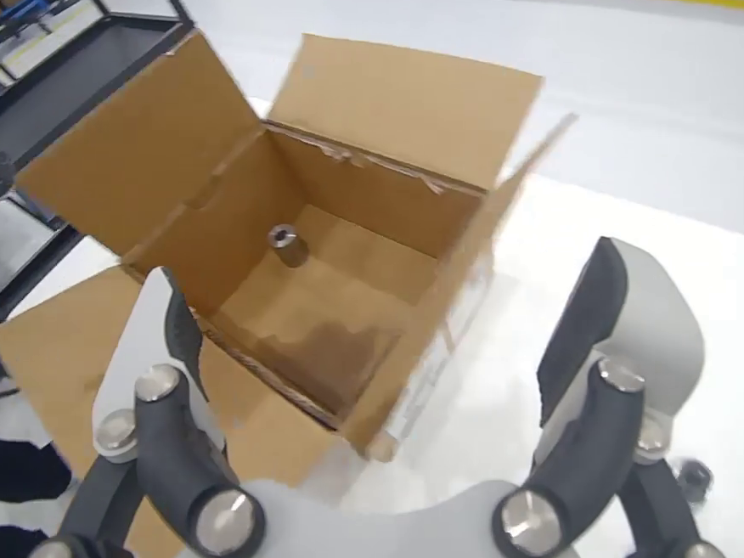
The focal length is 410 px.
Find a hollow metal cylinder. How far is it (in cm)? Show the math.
Location: (284, 239)
Endpoints: (274, 227), (302, 263)
Apparent size = √((302 − 274)² + (263 − 227)²) = 46 px
Actual size ≈ 6.1 cm
Depth = focal length × actual size / apparent size = 410 × 6.1 / 46 = 54.4 cm
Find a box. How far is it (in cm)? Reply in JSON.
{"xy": [378, 151], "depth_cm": 43.3}
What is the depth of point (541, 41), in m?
1.788
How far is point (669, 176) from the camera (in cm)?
126.8
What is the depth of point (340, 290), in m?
0.534
